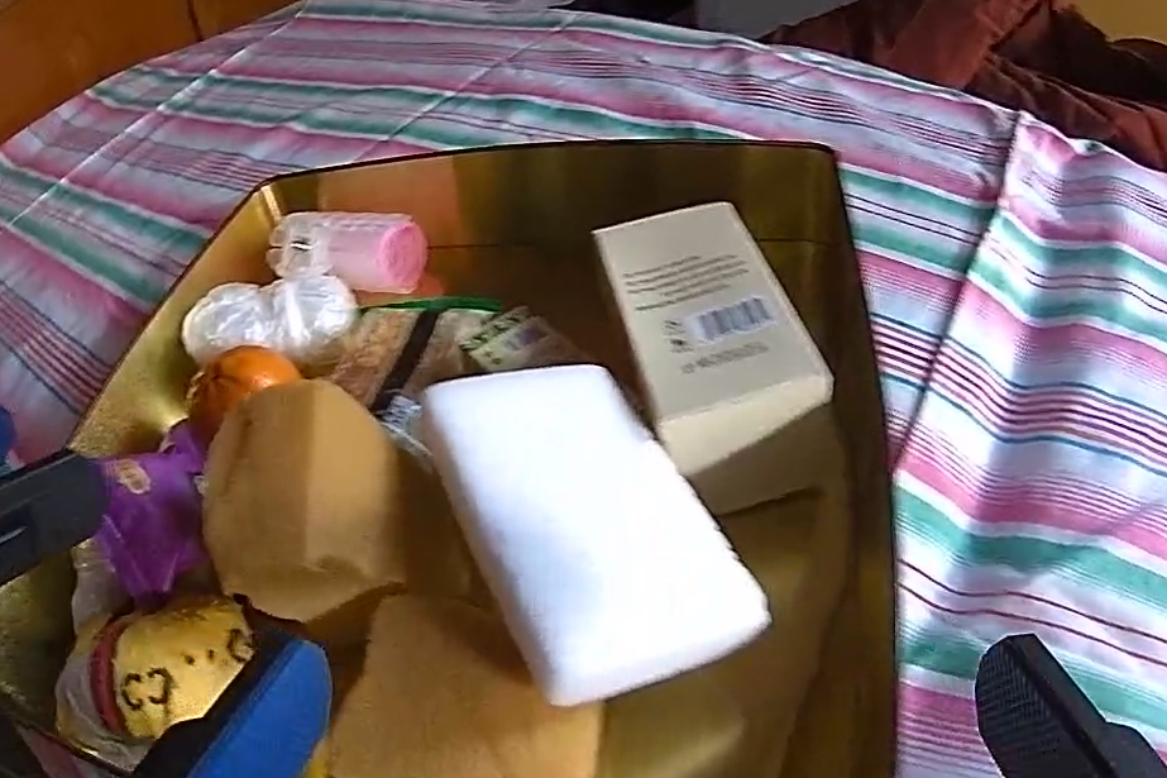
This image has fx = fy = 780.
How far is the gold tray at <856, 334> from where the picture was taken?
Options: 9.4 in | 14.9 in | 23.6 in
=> 9.4 in
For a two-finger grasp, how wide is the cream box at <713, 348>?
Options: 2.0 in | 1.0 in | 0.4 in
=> 2.0 in
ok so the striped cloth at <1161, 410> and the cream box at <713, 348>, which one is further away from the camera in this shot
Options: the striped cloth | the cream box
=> the striped cloth
